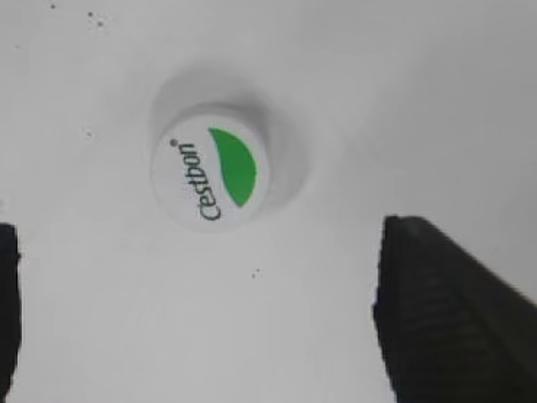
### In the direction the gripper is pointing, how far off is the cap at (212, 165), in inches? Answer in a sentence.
Measured along the approach axis, the fingertips are short of the cap at (212, 165) by 2.2 inches.

